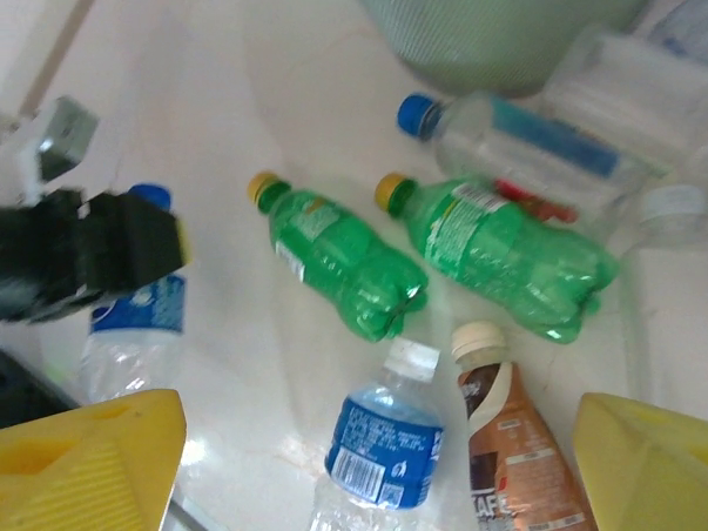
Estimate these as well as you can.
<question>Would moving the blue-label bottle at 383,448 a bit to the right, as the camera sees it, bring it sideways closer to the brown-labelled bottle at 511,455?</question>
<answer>yes</answer>
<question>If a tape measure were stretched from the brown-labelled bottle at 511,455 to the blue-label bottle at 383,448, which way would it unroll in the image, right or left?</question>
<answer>left</answer>
